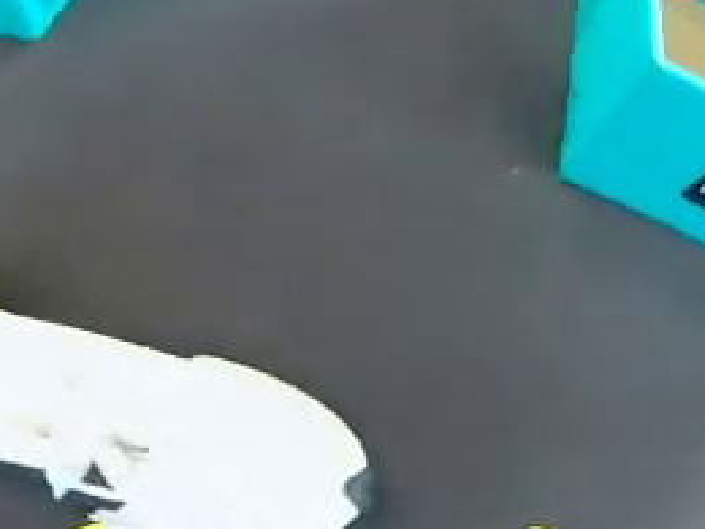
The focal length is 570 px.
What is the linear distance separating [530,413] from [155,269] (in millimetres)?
246

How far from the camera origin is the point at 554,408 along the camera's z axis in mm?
332

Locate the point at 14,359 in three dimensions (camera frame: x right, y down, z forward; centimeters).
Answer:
(-14.7, 3.8, 21.6)

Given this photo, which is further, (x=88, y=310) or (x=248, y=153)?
(x=248, y=153)

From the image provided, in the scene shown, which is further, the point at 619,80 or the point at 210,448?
the point at 619,80

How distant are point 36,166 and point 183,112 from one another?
110 mm

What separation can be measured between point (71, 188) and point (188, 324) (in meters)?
0.128

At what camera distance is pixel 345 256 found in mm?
350

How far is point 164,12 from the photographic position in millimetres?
402

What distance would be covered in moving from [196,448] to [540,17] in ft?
1.377

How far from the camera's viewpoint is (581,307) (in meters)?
0.354

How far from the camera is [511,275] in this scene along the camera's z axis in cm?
35.6

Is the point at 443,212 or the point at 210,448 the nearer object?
the point at 210,448

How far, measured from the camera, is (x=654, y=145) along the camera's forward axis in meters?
0.309

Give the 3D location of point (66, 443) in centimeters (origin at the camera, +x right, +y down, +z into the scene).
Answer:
(-12.4, 7.5, 21.6)

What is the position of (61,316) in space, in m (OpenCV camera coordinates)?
(-0.181, 0.029, 0.322)

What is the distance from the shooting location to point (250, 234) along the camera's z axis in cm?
34.9

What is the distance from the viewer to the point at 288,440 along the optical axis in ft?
0.821

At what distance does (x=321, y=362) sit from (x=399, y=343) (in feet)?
0.157

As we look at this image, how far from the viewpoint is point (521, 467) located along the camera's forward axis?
1.045ft

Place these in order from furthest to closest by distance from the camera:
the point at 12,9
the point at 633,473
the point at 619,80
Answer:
1. the point at 12,9
2. the point at 633,473
3. the point at 619,80

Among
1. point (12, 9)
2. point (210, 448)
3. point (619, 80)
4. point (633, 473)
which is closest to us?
point (210, 448)

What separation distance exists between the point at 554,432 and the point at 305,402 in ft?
0.537
